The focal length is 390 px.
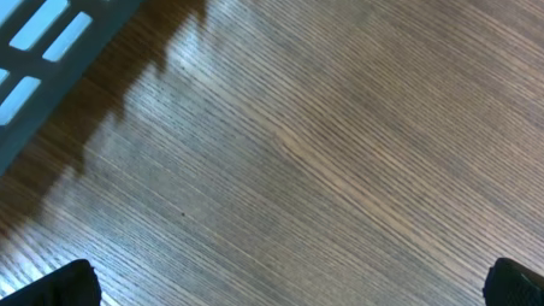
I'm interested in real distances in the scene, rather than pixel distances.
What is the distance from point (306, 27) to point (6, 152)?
0.578 ft

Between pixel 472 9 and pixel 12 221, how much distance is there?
11.46 inches

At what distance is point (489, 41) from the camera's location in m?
0.218

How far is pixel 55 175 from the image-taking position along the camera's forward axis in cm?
22.9

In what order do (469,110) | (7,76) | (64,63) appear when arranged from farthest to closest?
(469,110)
(64,63)
(7,76)

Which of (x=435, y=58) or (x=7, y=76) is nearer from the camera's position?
(x=7, y=76)

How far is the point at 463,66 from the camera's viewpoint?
21.8 cm

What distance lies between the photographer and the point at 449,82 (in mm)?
218

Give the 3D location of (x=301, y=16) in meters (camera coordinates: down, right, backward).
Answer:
(-0.080, 0.018, -0.225)

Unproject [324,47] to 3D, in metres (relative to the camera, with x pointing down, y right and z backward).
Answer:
(-0.061, 0.031, -0.223)

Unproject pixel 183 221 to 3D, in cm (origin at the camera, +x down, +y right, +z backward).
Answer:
(3.8, -4.9, -22.3)

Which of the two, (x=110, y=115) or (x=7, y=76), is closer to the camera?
(x=7, y=76)

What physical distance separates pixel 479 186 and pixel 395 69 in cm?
8.2

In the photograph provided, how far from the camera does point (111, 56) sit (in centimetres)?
23.0

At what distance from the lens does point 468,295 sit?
212 millimetres

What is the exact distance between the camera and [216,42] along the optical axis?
0.227m

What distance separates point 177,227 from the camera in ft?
0.733

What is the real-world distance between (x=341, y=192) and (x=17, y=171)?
184 millimetres

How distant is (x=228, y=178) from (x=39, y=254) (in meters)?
0.114

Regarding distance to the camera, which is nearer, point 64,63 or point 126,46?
point 64,63

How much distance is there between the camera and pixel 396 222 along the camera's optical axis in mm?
216

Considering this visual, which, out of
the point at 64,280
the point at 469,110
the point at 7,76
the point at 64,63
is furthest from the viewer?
the point at 469,110

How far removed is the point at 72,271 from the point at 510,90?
9.08 inches
